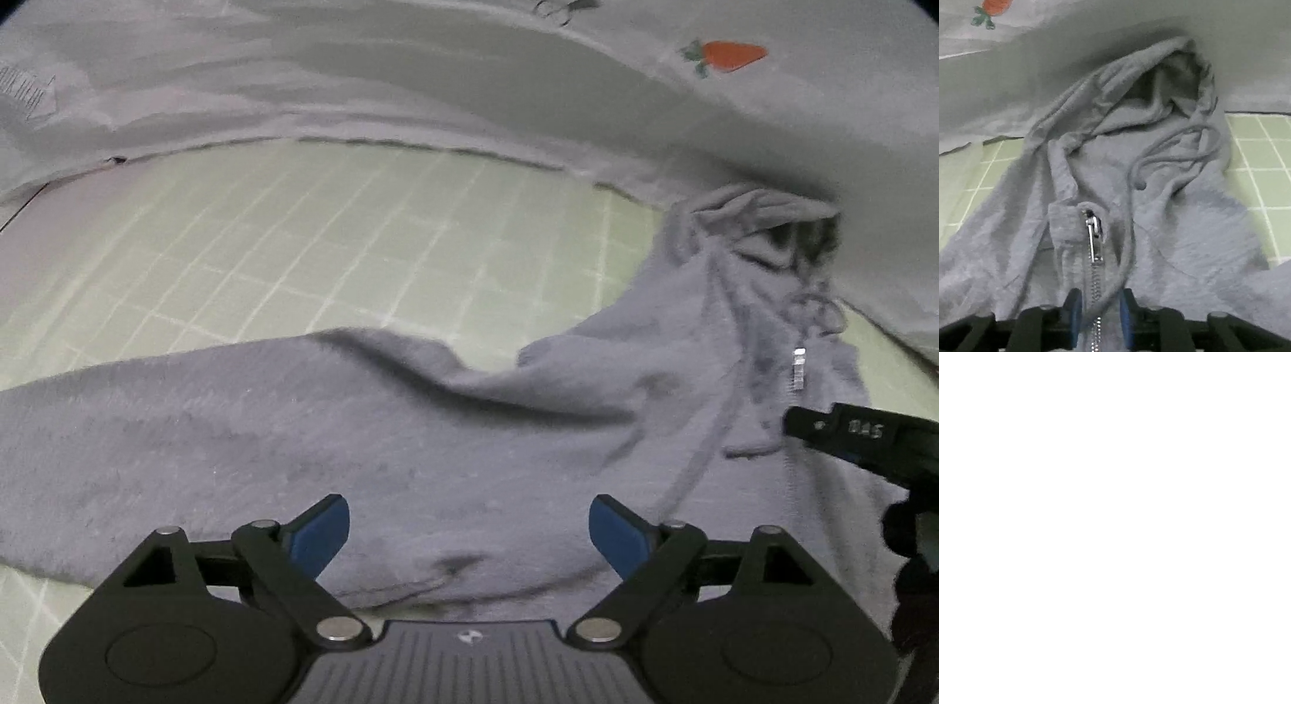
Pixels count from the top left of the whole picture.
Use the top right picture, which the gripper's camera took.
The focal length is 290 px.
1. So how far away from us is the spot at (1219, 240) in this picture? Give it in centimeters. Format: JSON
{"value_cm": 16.9}
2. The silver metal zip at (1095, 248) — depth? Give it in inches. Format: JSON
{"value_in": 7.0}
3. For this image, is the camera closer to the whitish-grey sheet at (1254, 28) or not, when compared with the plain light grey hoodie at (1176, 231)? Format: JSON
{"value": false}
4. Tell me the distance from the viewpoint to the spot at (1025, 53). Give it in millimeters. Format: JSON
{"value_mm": 281}
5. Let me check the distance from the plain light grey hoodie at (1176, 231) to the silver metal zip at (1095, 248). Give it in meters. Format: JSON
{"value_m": 0.053}
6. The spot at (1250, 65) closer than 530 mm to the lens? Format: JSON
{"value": true}
